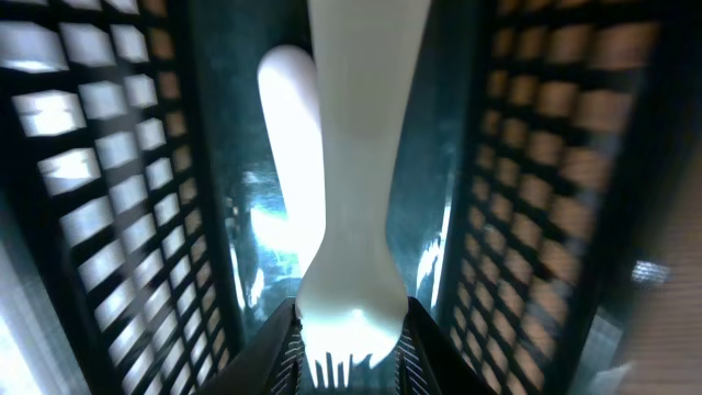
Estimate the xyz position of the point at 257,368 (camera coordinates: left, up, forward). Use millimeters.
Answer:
(17, -32, 65)

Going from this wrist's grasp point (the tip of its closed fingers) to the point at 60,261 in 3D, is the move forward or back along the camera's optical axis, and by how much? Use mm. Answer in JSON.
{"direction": "back", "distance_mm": 20}

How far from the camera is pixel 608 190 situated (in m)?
0.076

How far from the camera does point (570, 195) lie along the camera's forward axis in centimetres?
8.7

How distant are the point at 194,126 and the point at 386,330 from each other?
0.097 meters

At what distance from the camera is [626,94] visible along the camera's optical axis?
0.070 meters

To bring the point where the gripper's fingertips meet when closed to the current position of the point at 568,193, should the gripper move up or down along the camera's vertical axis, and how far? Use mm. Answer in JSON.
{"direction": "up", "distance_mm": 35}

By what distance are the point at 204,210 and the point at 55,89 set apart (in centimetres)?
7.2

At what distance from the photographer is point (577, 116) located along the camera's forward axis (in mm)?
83

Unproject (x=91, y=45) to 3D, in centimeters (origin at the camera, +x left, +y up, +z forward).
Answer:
(5.9, 3.4, 8.1)

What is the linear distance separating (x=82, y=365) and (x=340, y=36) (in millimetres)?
104

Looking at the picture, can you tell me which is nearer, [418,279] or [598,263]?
[598,263]

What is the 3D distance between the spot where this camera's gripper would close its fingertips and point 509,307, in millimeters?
58

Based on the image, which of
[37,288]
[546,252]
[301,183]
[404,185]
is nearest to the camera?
[37,288]

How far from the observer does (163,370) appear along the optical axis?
11.4 cm

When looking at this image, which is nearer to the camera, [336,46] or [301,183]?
[336,46]

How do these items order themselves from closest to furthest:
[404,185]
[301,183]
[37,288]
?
1. [37,288]
2. [301,183]
3. [404,185]

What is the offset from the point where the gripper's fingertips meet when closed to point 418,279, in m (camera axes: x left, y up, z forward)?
(-0.034, -0.004, 0.073)

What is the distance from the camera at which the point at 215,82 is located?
0.418 ft

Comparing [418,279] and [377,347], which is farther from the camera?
[418,279]

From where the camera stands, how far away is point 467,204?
140 millimetres

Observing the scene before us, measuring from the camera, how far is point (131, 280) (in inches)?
3.82

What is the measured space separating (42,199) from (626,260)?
0.119 meters

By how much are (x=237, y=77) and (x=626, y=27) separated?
111mm

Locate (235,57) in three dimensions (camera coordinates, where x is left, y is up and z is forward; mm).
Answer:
(40, 49, 125)

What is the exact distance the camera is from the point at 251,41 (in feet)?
0.403
